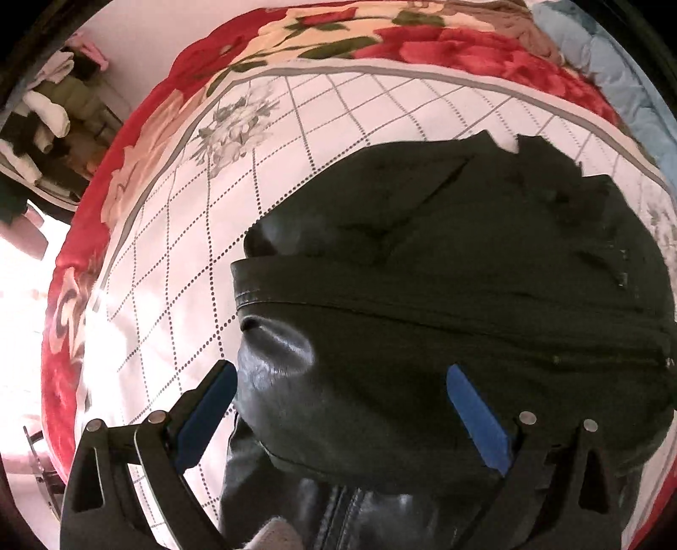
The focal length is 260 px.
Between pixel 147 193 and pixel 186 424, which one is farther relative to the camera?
pixel 147 193

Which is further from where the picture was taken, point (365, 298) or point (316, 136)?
point (316, 136)

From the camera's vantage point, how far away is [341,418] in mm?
115

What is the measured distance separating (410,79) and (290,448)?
0.389m

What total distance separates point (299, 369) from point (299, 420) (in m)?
0.030

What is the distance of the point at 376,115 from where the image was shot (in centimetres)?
22.4

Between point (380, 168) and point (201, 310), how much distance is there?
0.182 meters

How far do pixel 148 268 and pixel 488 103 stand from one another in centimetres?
42.2

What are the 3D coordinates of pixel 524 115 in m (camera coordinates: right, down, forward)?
(0.218, -0.206, 0.199)

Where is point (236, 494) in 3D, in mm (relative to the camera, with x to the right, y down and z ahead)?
(-76, 148, 131)

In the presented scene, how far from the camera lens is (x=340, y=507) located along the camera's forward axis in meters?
0.120

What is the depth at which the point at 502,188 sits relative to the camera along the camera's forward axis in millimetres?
163

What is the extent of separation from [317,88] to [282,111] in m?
0.060

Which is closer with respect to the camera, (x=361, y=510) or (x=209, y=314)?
(x=361, y=510)

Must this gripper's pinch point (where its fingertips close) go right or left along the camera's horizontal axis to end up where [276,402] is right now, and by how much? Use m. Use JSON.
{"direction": "left", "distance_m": 0.035}

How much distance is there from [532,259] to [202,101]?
1.645 ft

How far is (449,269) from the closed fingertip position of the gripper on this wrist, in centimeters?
8.1

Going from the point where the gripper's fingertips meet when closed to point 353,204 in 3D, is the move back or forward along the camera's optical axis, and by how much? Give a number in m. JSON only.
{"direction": "forward", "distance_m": 0.037}

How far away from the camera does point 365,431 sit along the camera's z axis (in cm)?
11.2

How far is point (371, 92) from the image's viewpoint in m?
0.241

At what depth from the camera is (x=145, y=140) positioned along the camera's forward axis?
0.306 meters

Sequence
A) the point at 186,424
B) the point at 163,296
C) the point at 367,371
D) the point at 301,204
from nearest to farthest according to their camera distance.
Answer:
the point at 186,424, the point at 367,371, the point at 301,204, the point at 163,296

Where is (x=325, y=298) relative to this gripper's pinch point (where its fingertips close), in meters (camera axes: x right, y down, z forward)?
(-0.008, -0.030, 0.000)

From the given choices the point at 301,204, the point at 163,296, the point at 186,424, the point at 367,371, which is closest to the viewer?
the point at 186,424

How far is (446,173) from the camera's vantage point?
0.171 metres

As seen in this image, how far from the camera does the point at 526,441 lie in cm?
5.1

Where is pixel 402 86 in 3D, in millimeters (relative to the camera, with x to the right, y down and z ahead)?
(73, -243, 237)
